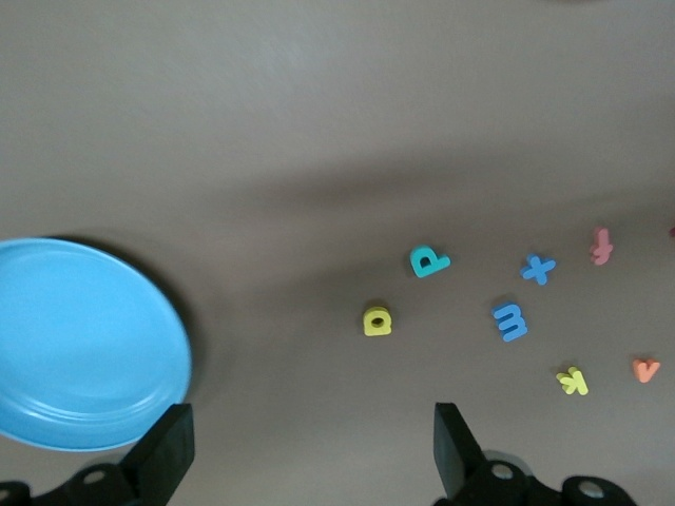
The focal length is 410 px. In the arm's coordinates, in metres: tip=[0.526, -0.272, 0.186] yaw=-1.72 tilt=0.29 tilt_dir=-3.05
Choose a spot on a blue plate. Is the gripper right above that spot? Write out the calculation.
Blue plate: pixel (95, 348)
Going straight down, the gripper lands at: (310, 250)
Offset right in the picture ≈ -0.190 m
Offset up in the picture ≈ -0.077 m
Picture right, in the arm's axes = (cos(yaw), sin(yaw)) = (cos(-1.72), sin(-1.72)) = (-0.149, -0.989)
Picture up, in the arm's axes = (-sin(yaw), cos(yaw)) = (0.989, -0.149)
Move = offset right × picture right + offset up × picture up = -0.190 × (-0.149, -0.989) + (-0.077) × (0.989, -0.149) = (-0.048, 0.199) m
New position = tip + move = (0.526, -0.272) + (-0.048, 0.199) = (0.478, -0.073) m
Distance to move = √((-0.048)² + 0.199²) = 0.205 m
Lined up (within 0.02 m)? 0.205 ≥ 0.02, so no
